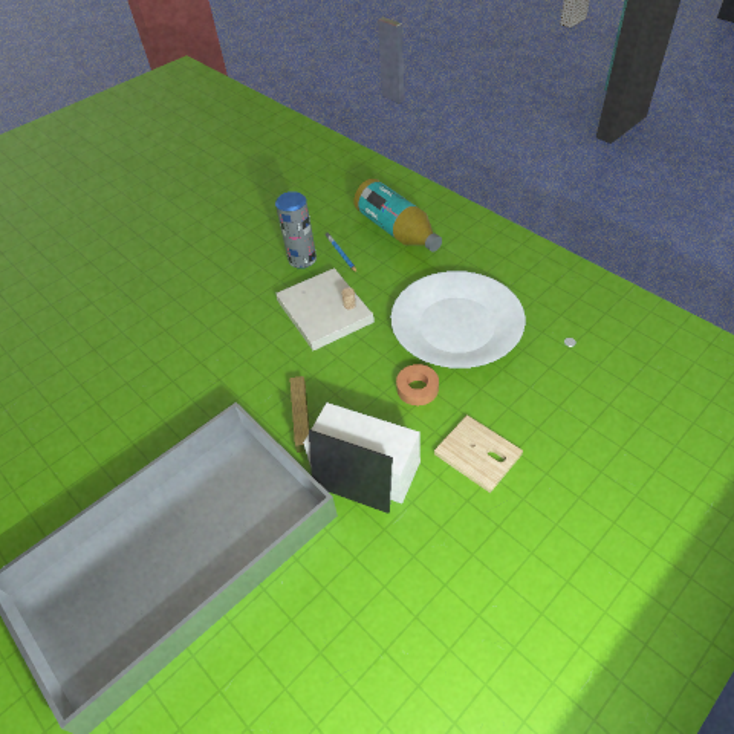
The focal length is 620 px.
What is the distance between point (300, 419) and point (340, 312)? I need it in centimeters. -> 21.8
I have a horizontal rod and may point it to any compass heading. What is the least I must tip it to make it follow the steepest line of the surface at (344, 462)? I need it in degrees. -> 78
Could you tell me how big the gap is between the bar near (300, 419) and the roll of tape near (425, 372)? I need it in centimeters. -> 13.8
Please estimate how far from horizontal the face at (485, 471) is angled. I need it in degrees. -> 0
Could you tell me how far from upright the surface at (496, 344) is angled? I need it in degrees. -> 68
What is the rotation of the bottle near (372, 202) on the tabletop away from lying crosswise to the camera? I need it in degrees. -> 52
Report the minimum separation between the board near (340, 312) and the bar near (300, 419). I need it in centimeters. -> 6.7
